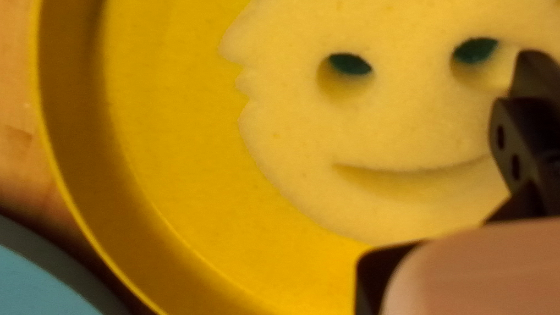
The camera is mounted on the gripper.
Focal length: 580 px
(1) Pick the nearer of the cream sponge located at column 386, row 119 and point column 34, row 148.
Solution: The cream sponge located at column 386, row 119.
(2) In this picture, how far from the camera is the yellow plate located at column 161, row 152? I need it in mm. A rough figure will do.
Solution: Approx. 220 millimeters.
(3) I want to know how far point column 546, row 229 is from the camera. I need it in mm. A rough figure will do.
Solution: Approx. 77 millimeters.
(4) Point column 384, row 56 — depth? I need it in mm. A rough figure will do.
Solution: Approx. 151 millimeters.
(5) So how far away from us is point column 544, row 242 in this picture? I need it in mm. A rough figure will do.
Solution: Approx. 75 millimeters.
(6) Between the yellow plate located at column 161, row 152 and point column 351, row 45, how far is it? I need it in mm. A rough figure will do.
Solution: Approx. 97 millimeters.
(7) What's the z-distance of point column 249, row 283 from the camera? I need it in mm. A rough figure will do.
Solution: Approx. 252 millimeters.
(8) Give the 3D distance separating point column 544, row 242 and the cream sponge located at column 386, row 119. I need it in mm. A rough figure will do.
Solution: Approx. 88 millimeters.
